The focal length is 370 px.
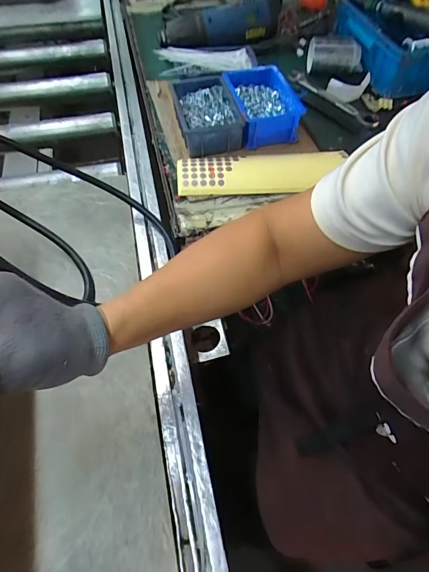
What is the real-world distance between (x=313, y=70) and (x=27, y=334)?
77.0 centimetres

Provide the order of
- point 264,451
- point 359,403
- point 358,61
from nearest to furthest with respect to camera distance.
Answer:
point 359,403 → point 264,451 → point 358,61

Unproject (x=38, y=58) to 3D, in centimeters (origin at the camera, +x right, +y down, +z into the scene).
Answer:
(-41.6, -53.9, 88.6)

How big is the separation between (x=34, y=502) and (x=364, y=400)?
0.38 m

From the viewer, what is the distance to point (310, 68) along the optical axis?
2.536ft

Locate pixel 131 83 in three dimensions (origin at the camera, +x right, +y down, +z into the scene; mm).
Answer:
(-172, -420, 777)

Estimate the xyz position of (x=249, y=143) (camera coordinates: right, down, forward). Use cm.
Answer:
(5.7, -23.2, 60.8)

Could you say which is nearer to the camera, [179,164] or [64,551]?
[64,551]

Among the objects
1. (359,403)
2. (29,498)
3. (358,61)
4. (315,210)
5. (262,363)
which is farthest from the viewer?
(358,61)

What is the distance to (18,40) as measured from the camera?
102.8cm

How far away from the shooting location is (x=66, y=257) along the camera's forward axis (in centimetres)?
49.5

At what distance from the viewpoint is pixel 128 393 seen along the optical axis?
410mm

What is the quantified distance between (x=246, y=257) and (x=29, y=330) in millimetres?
187

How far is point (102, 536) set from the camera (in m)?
0.33

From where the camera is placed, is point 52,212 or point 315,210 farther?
point 52,212

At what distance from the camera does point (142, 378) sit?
41.2cm

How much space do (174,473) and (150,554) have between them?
0.07 meters

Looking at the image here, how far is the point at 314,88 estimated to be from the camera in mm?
732

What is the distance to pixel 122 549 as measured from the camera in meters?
0.33

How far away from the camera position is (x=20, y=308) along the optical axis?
0.23 m

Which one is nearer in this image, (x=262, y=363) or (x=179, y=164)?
(x=179, y=164)

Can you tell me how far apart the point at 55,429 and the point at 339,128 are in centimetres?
62.4

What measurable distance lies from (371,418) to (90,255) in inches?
16.49
